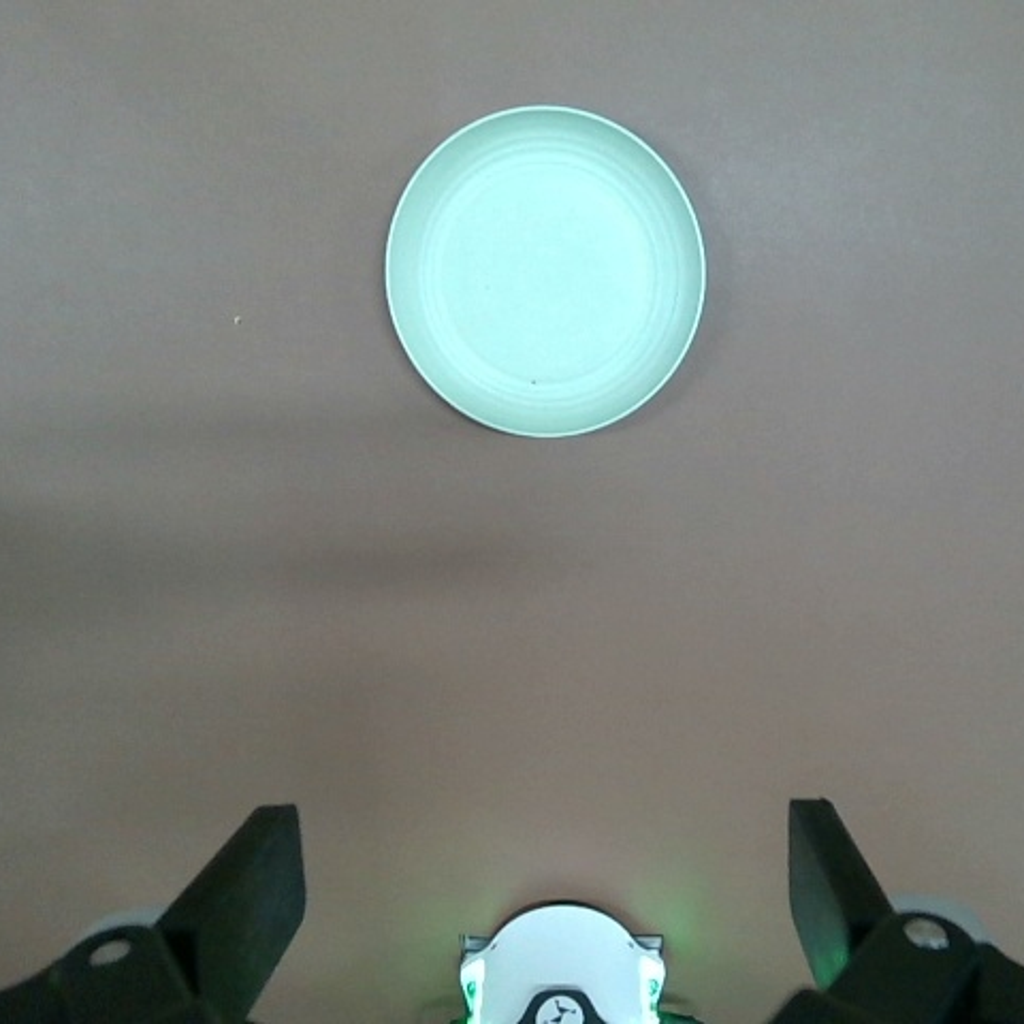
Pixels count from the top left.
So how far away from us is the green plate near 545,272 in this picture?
about 0.600 meters
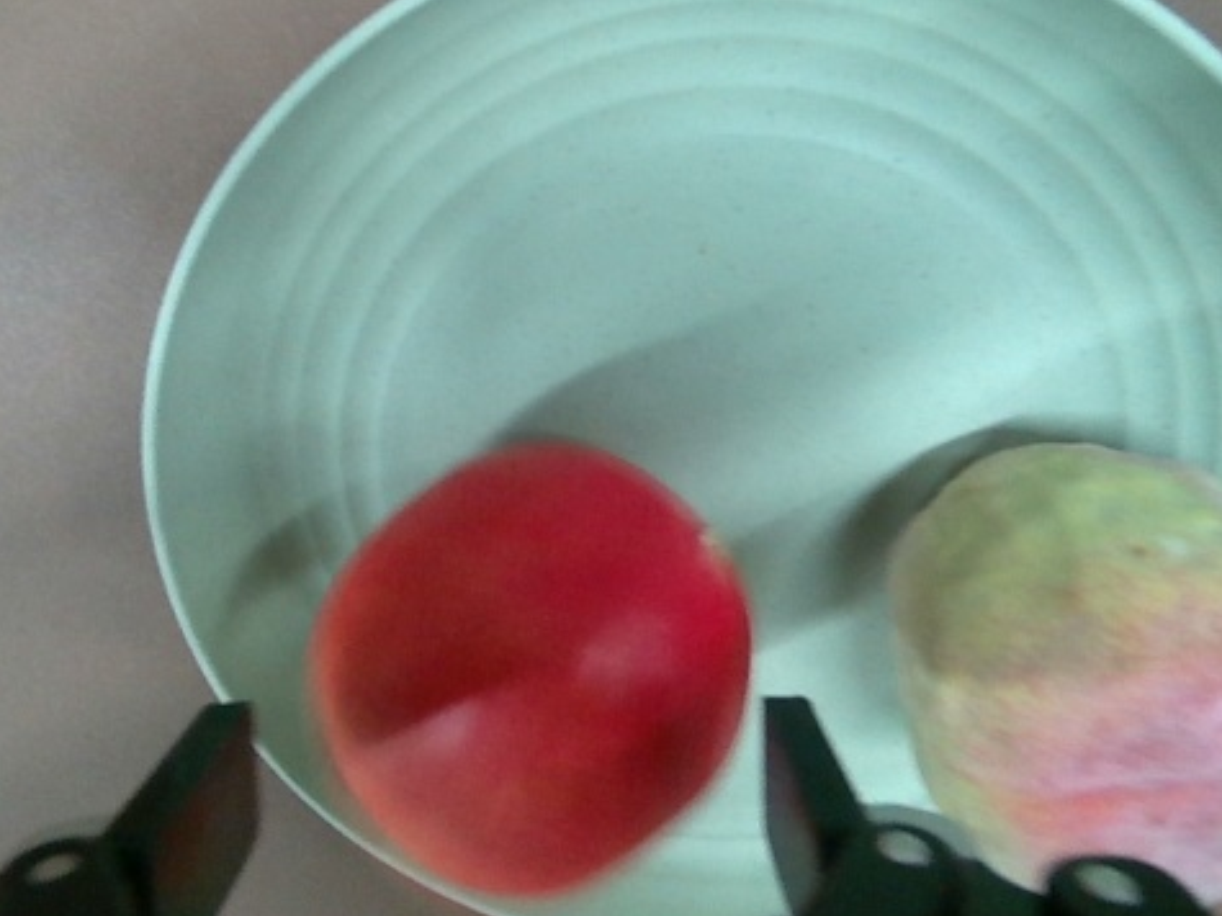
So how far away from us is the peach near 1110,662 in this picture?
about 0.151 meters
